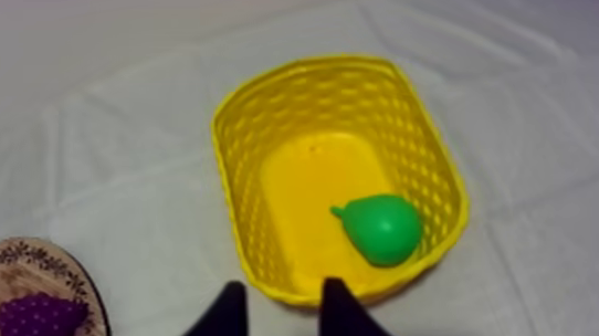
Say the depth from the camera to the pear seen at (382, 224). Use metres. 0.367 metres
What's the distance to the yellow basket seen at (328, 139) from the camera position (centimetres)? 46.3 centimetres
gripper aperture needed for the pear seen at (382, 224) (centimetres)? 6.2 centimetres
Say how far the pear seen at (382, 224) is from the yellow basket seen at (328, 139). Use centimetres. 13.5 centimetres
